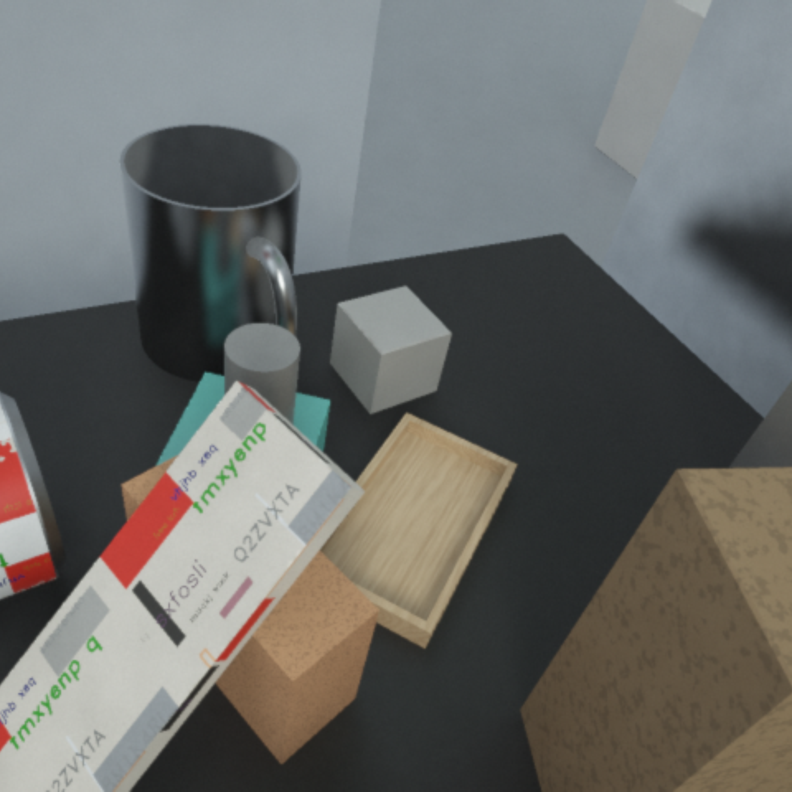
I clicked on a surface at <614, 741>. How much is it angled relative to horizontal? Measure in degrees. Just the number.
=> 90
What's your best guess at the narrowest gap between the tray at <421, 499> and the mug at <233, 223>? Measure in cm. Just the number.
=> 6.1
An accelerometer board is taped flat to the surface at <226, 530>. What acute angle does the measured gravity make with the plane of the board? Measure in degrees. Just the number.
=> 47
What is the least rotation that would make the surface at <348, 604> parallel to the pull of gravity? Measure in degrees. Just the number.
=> 90
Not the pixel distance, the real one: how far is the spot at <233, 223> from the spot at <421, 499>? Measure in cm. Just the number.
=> 15.2
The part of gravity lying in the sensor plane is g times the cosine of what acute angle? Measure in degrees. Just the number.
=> 43
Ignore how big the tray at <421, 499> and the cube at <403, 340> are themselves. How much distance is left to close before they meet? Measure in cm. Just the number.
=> 1.6
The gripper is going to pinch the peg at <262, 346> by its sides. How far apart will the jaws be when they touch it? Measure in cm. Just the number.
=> 3.0
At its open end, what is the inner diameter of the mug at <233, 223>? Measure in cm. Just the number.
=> 7.8
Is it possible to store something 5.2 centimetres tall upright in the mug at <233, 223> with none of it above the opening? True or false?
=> True
